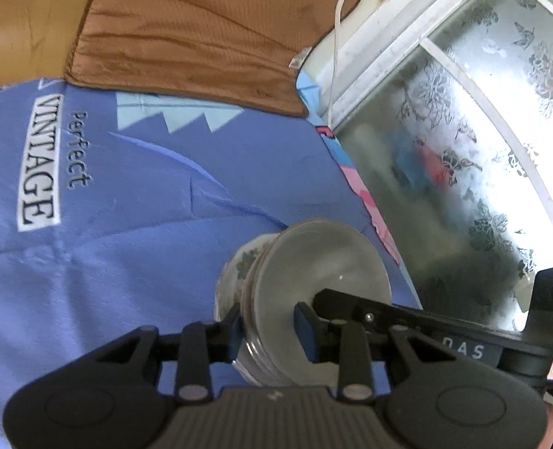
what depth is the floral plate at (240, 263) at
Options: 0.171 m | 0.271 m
0.171 m

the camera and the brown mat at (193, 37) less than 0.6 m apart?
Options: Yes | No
Yes

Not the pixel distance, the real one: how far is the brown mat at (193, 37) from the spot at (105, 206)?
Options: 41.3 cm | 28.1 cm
28.1 cm

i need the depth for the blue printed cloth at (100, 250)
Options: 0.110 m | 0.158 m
0.158 m

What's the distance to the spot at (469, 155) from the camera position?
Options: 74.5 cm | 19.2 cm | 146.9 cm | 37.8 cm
37.8 cm

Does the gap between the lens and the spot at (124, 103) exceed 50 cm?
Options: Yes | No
No

